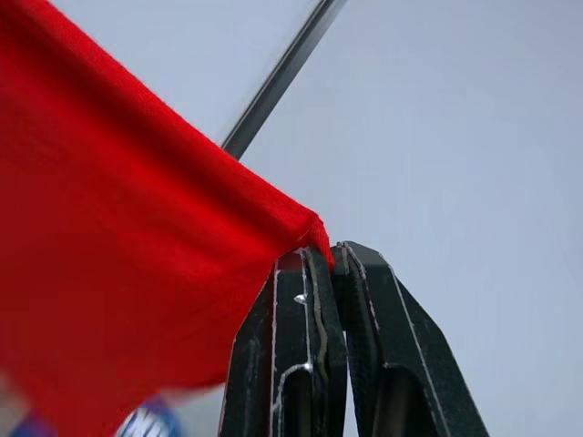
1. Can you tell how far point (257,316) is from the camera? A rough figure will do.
7cm
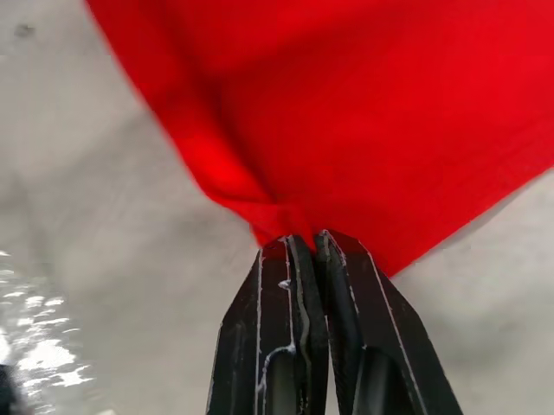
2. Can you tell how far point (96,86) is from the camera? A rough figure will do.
15cm
